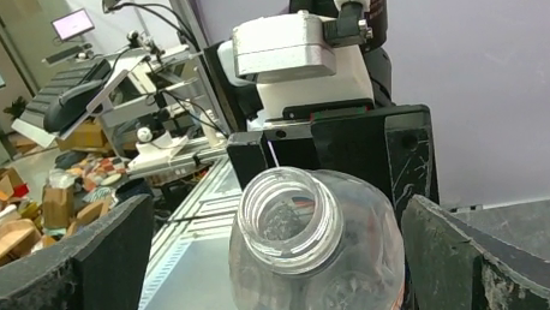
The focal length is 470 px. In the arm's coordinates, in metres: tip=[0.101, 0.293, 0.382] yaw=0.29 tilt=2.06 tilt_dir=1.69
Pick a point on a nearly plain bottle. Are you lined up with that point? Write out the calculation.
Nearly plain bottle: pixel (316, 242)
Spot straight below the gripper: (277, 206)
Offset right in the image ≈ 0.010 m
Offset up in the image ≈ -0.013 m
Image right, in the arm's axes = (cos(yaw), sin(yaw)) = (cos(0.29), sin(0.29)) = (0.958, 0.286)
Image up, in the arm's axes = (-sin(yaw), cos(yaw)) = (-0.286, 0.958)
Move = offset right × image right + offset up × image up = 0.010 × (0.958, 0.286) + (-0.013) × (-0.286, 0.958) = (0.013, -0.010) m
New position = tip + move = (0.101, 0.293) + (0.013, -0.010) = (0.114, 0.283) m
Distance to move = √(0.013² + (-0.010)²) = 0.016 m
Lined up (within 0.02 m)? 0.016 < 0.02, so yes
